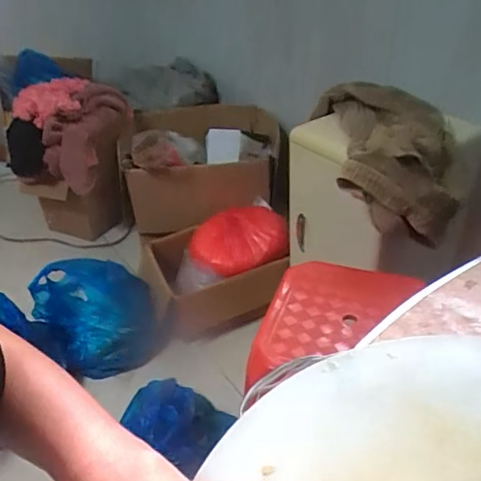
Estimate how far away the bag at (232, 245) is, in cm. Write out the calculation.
Endpoints: (190, 257), (286, 222)
Physical size ≈ 29.7 cm
Size in pixels = sqrt((286 - 190)^2 + (257 - 222)^2) = 102 px
Focal length ≈ 490 px
Distance from the camera = focal length * physical size / size in pixels = 490 * 29.7 / 102 = 142.7 cm
